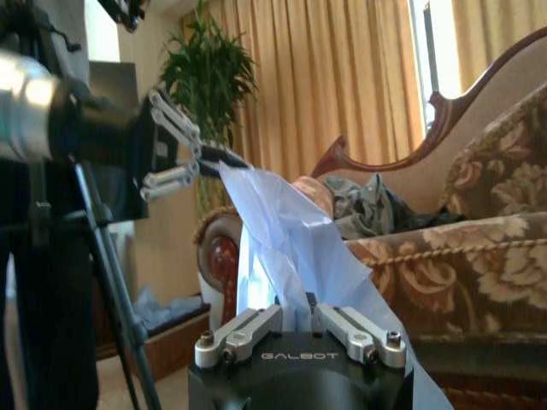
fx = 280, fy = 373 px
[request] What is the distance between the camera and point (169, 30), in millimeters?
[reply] 2816 mm
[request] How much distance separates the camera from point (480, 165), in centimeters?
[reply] 122.2 cm
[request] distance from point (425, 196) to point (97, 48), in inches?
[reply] 102.6 in
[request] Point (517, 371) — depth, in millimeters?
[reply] 711 mm
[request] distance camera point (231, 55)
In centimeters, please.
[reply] 206.7 cm
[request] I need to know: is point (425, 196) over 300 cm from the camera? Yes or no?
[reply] no
